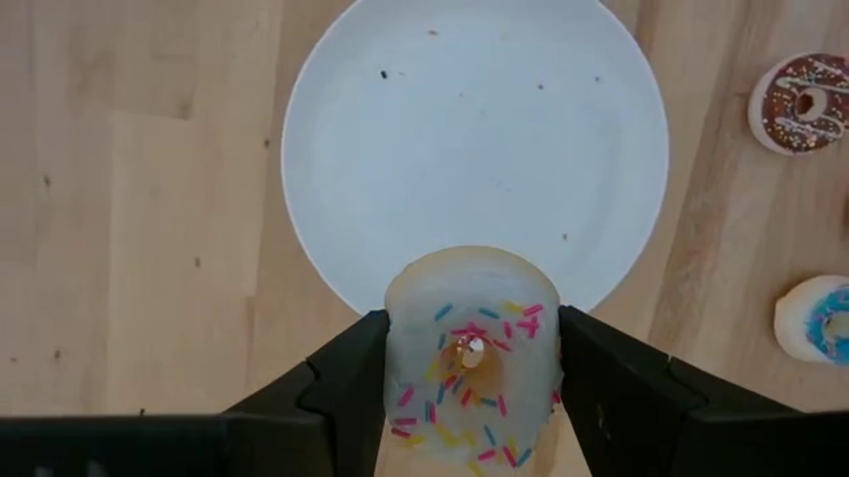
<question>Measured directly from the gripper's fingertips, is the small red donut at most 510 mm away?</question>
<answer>Yes</answer>
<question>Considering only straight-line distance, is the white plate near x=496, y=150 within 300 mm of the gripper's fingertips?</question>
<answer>Yes</answer>
